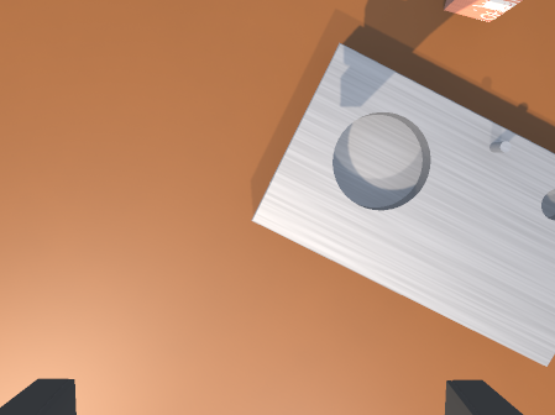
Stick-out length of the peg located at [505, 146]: 1 cm
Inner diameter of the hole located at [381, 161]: 4 cm
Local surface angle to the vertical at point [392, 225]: 90 degrees
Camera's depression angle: 84 degrees
